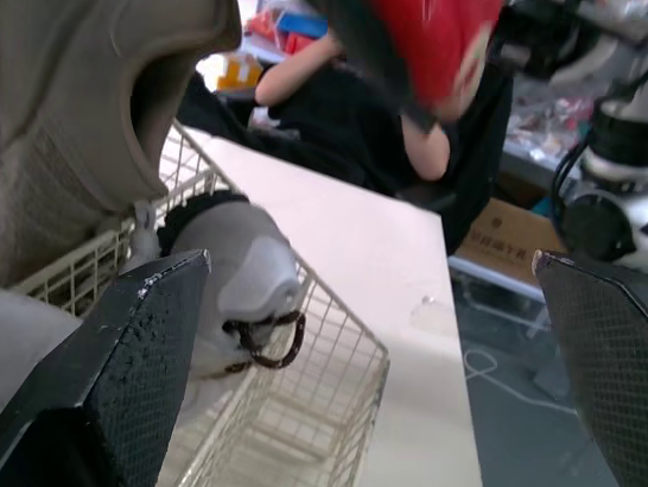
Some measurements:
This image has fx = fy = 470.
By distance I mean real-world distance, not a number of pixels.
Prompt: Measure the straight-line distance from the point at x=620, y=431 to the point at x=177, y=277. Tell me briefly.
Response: Around 7.8 cm, point to point.

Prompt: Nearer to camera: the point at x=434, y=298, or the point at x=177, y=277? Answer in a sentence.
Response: That's the point at x=177, y=277.

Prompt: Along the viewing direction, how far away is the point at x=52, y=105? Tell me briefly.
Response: Roughly 15.8 cm.

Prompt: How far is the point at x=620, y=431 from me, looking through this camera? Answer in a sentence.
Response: That's 7.2 cm.

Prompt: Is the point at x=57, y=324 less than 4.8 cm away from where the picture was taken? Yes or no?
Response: No

